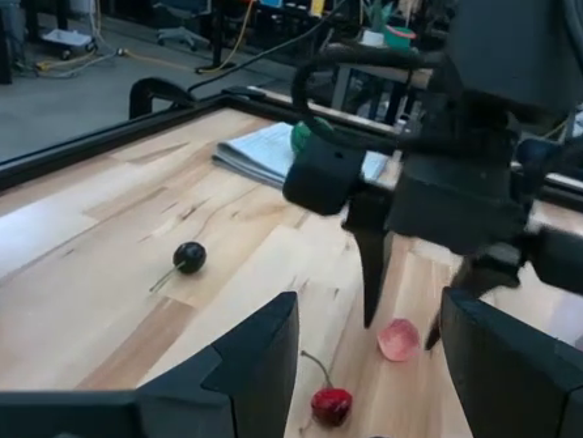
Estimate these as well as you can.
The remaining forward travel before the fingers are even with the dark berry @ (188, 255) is 202 mm.
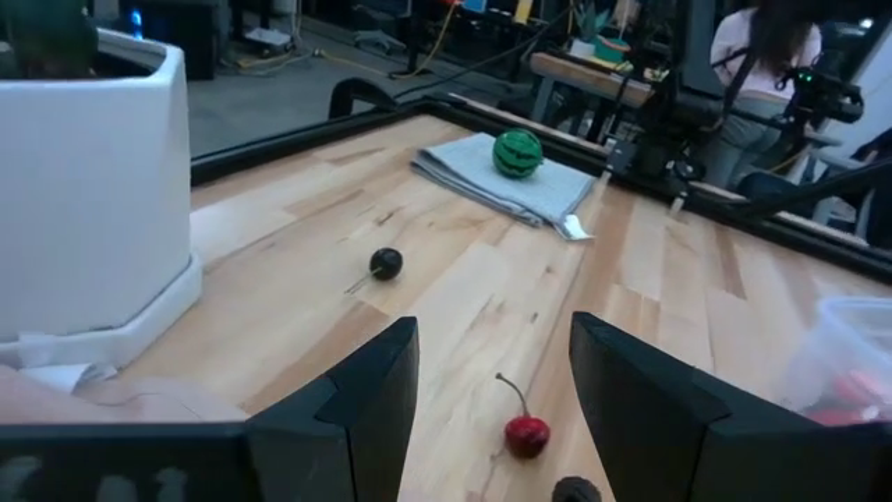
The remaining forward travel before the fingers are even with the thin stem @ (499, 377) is 143 mm.
